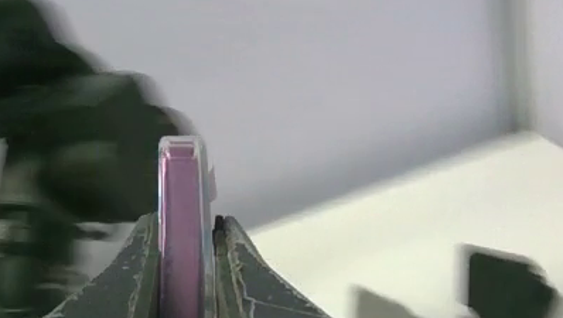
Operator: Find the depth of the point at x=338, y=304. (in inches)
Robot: around 27.9 in
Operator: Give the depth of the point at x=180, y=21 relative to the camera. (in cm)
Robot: around 80.8 cm
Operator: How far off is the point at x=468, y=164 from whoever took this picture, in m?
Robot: around 0.888 m
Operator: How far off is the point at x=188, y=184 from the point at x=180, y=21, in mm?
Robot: around 716 mm
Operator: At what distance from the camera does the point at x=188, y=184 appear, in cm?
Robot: around 12.8 cm
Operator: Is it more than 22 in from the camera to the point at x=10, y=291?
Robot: no
